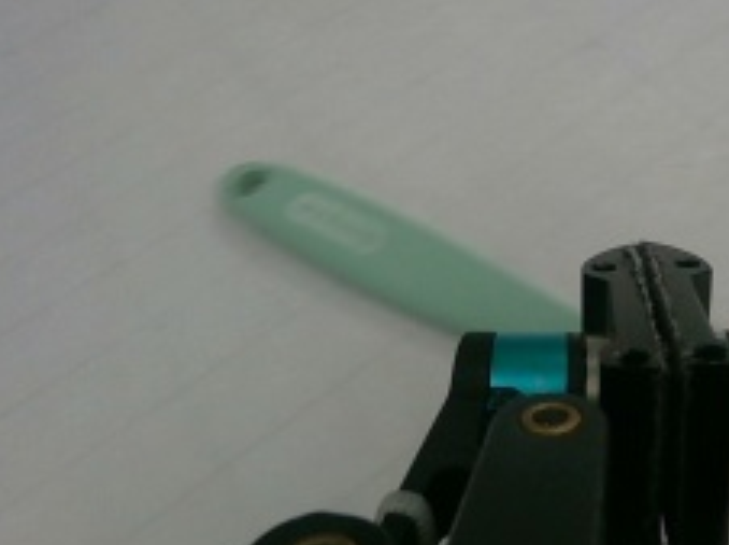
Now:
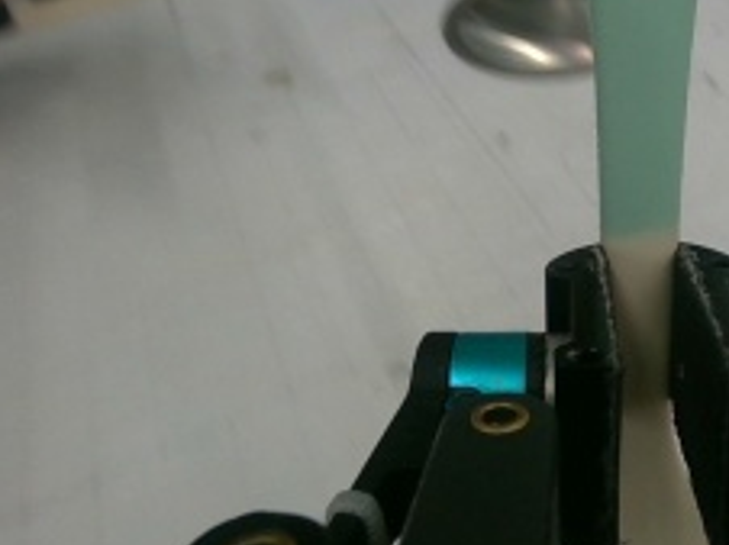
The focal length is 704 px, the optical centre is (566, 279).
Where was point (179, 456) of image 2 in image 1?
[0, 45]
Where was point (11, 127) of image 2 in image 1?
out of view
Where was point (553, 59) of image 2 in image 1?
out of view
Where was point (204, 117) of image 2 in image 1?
out of view
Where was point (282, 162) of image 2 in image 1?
out of view
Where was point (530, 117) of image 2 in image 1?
out of view
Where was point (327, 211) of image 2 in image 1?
out of view
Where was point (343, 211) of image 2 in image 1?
out of view
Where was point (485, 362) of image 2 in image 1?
on the gripper
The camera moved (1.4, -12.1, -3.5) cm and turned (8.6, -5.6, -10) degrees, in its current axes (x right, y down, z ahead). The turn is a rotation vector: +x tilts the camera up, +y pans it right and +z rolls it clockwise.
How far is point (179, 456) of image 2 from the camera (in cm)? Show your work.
Match in image 1: (0, 45)
Lens distortion: small
Without the rotation = (0, 45) rotated by (-8.6, 5.6, 10) degrees = (160, 90)
Parallax in y = 90 − 456 = -366 px
Pixels from centre = 90 − 279 = -189 px
Depth = (focal length × move down − pixels from centre × move ahead) / parallax = (704 × (-12.1) − (-189) × (-3.5)) / (-366) = (-8518.4 − 661.5) / (-366) = -9179.9 / (-366) = 25.1 cm
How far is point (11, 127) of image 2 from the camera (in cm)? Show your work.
Match in image 1: out of view, so can't triangulate
Depth ≈ 39.9 cm
